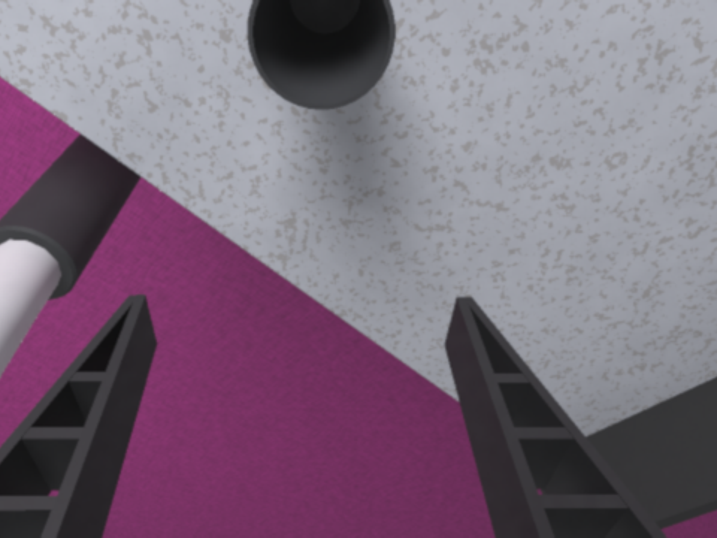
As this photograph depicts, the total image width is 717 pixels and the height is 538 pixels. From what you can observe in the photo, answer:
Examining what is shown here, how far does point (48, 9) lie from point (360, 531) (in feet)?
8.754

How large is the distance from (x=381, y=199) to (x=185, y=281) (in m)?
1.258

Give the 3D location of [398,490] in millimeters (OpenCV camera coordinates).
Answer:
(171, 982, 2358)

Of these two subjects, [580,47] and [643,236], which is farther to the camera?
[643,236]

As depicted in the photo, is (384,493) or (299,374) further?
(384,493)

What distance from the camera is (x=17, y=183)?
53.83 inches

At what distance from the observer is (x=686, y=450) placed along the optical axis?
0.608 metres

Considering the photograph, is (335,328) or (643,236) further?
(335,328)

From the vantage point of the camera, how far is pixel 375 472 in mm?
2268

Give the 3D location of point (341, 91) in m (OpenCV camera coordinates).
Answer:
(-0.011, -0.104, 0.311)

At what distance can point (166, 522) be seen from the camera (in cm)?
251.4

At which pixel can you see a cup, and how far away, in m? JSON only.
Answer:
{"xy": [321, 48], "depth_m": 0.361}

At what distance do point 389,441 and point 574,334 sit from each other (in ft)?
5.480

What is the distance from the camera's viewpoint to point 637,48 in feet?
1.322

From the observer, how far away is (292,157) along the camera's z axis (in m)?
0.444

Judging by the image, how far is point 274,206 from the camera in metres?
0.473

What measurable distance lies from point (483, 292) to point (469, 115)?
0.618 ft

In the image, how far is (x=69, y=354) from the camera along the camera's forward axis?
70.15 inches
